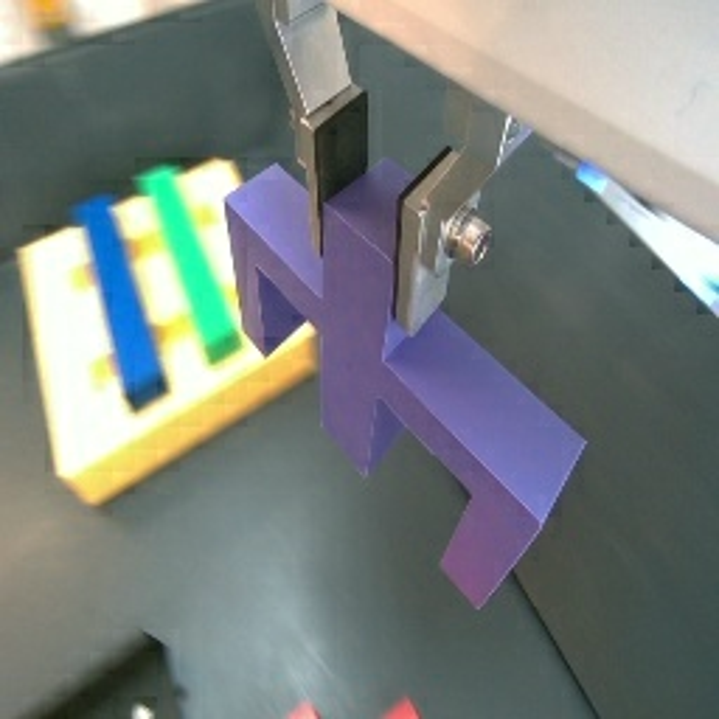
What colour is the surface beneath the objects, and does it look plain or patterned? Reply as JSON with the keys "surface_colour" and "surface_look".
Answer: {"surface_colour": "dark grey", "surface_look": "plain"}
How far does the green bar at (x=192, y=248) lie from the point of view of this shot?
Answer: 17.1 inches.
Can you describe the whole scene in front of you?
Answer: My gripper's two metal fingers are holding a purple piece with a central post and two arms that bend downward at the ends. Behind it, a pale yellow board with a blue bar and a green bar on it sits on a dark grey surface. Bits of something red show at the bottom edge of the view.
From where the camera stands, is the spot at pixel (x=661, y=523) or the board at (x=124, y=394) closer?
Answer: The spot at pixel (x=661, y=523).
Distance between the spot at pixel (x=692, y=540) and the green bar at (x=192, y=248) please
Answer: 17.7 inches.
What's the distance to the blue bar at (x=113, y=282) from the camera position?
Answer: 16.1 inches.
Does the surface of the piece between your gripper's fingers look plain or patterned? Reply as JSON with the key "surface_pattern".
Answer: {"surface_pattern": "plain"}
